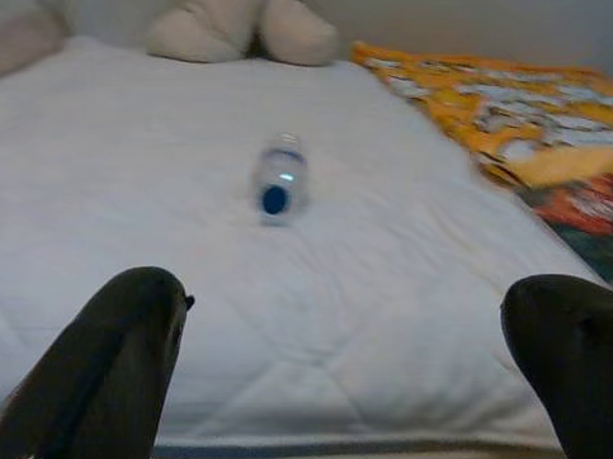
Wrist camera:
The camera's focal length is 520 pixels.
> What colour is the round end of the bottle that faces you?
Dark blue.
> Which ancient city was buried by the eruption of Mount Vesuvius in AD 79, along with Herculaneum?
Pompeii was buried by that eruption.
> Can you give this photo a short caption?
A bottle lies on a bed between the two fingers of a gripper.
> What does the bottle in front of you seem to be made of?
It seems to be made of clear plastic.
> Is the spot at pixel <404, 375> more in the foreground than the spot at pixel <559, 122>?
yes
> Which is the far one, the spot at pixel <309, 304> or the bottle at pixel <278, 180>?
the bottle at pixel <278, 180>
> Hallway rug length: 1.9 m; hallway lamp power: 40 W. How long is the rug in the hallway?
The hallway rug is 1.9 m long.
